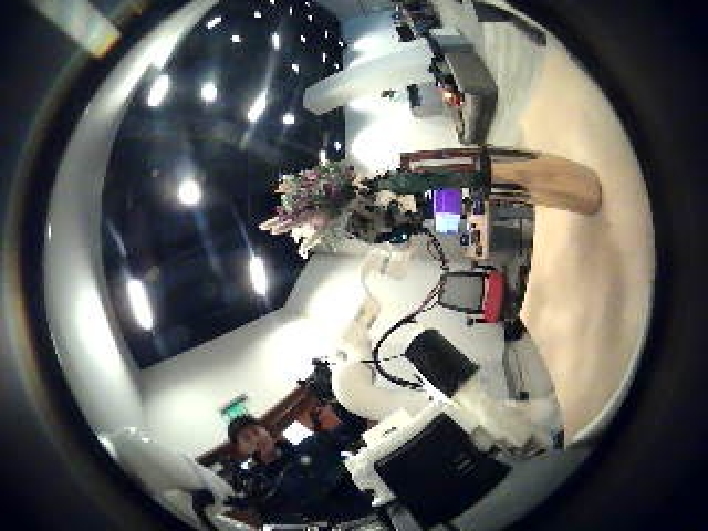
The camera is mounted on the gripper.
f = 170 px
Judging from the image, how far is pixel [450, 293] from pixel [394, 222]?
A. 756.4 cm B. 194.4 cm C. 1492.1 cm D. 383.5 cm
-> B
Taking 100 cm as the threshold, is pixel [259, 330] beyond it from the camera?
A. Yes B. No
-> A
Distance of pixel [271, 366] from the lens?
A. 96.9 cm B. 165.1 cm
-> B
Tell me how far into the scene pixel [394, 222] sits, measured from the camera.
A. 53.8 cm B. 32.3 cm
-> B
